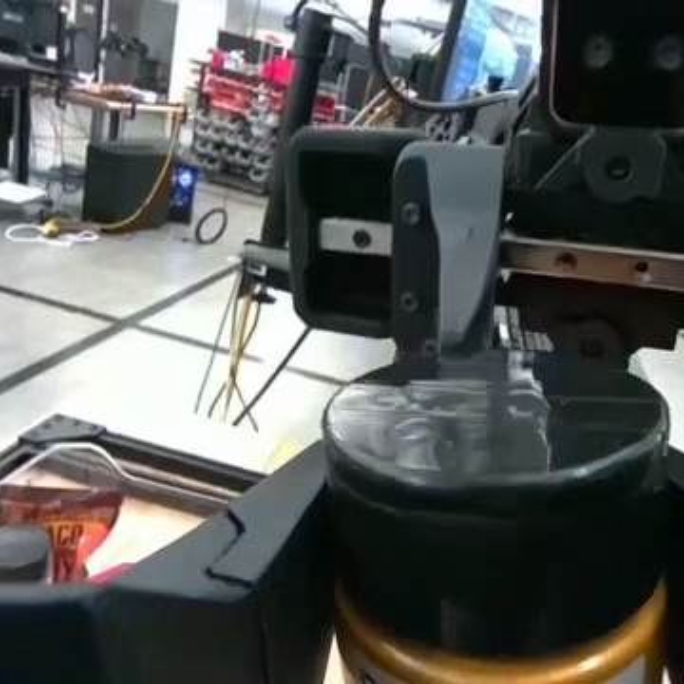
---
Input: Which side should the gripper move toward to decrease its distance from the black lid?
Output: left
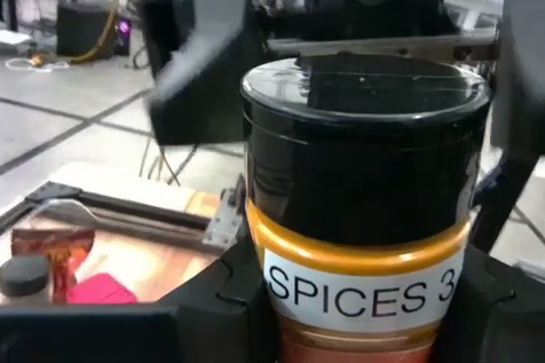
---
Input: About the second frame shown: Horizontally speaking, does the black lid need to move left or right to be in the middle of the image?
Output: right
